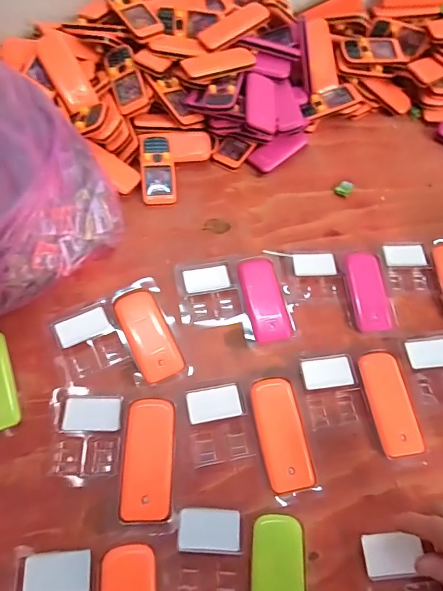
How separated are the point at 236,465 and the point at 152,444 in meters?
0.085

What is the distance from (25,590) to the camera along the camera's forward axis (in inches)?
12.15

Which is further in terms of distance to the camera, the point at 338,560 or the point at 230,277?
the point at 230,277

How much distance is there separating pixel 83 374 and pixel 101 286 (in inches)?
4.36

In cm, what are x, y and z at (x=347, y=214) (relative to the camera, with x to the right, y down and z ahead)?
(18.1, -11.6, 55.2)

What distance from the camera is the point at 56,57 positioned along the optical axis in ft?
1.753

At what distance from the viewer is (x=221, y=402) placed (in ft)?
1.294

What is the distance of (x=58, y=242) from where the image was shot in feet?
1.382

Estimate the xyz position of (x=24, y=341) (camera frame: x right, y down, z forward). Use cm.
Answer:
(-21.2, 4.9, 41.4)

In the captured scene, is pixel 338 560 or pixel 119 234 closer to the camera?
pixel 338 560

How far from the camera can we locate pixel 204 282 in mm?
461

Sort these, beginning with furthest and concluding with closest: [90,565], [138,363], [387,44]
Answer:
[387,44] → [138,363] → [90,565]

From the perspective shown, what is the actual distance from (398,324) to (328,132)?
0.340 meters

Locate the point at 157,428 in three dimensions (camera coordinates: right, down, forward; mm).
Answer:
(-62, 130, 376)

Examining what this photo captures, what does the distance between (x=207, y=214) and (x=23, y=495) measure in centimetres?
38.0

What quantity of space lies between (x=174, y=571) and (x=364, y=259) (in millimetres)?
392

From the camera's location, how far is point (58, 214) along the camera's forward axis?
415mm

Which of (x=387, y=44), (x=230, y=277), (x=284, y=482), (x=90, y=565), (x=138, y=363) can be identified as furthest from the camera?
(x=387, y=44)

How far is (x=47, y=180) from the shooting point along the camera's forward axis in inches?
15.56

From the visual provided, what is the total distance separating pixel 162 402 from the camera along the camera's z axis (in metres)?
0.385

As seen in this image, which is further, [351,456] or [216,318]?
[216,318]

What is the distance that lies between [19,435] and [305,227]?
0.418 meters

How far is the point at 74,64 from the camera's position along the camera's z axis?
538 millimetres
